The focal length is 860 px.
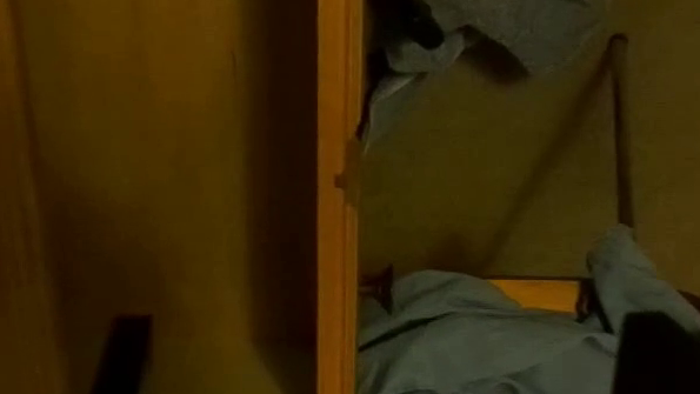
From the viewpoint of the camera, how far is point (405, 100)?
1.026 metres

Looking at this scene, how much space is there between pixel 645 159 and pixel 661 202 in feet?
0.195

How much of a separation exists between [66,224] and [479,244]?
2.204ft

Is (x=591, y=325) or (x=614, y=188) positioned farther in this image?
(x=614, y=188)

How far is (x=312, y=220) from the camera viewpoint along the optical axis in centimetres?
52.5

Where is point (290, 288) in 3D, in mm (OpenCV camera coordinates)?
(-38, 58, 543)

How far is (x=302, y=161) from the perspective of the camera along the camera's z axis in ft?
1.683

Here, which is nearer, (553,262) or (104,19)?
(104,19)

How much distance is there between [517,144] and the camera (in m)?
1.071

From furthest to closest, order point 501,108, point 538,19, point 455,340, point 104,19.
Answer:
point 501,108
point 538,19
point 455,340
point 104,19

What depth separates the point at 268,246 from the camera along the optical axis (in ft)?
1.752

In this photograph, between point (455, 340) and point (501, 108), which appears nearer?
point (455, 340)

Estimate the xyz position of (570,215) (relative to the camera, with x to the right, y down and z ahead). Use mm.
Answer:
(262, 24, 1095)

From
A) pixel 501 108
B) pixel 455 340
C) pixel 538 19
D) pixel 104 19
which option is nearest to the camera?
pixel 104 19

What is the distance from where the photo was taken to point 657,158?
1076mm

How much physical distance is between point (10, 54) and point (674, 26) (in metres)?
0.830

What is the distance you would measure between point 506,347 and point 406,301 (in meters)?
0.085

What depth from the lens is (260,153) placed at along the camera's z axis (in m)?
0.514

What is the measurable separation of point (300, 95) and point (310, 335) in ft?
0.514

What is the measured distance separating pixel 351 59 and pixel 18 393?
245 millimetres

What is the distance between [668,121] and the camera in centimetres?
106.0

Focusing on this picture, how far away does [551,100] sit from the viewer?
41.43 inches

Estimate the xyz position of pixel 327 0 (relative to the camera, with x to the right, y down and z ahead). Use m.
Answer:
(-0.010, -0.084, 0.375)
